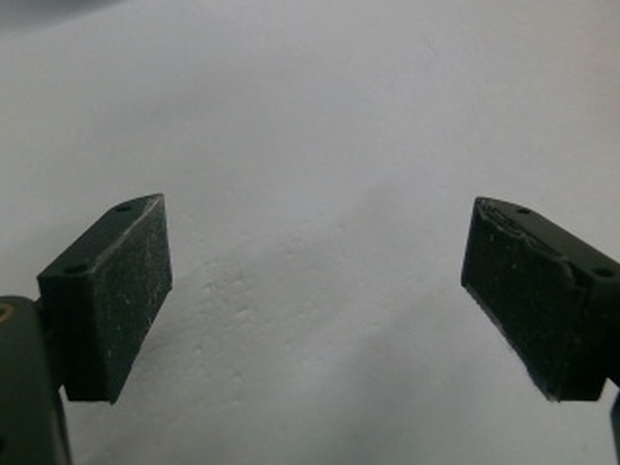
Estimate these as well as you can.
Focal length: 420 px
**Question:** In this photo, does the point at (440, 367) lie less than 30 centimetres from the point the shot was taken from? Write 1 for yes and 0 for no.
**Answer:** 1

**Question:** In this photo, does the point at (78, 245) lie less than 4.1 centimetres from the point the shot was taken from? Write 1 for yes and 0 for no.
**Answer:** 0

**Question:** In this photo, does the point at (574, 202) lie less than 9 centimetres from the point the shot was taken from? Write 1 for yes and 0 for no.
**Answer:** 0

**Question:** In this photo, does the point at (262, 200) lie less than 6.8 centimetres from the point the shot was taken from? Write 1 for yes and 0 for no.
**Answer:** 0

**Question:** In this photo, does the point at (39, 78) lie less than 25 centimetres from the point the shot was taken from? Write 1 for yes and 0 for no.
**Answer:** 1

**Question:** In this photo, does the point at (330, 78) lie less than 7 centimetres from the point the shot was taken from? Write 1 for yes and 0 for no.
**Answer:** 0

